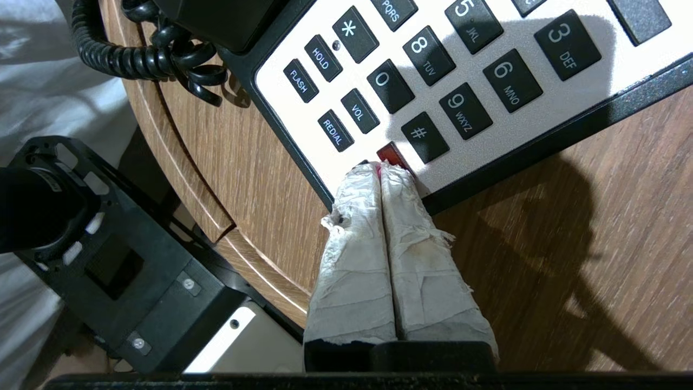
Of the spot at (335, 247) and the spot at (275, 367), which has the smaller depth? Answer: The spot at (335, 247) is the nearer one.
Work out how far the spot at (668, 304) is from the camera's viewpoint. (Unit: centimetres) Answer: Estimated at 14.0 cm.
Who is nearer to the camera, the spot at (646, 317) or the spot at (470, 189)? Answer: The spot at (470, 189) is nearer.
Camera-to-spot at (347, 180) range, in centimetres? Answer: Around 11.2 cm.
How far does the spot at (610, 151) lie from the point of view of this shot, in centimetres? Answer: I'd say 13.1 cm.
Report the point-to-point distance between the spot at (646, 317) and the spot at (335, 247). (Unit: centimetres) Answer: Estimated: 14.5 cm.
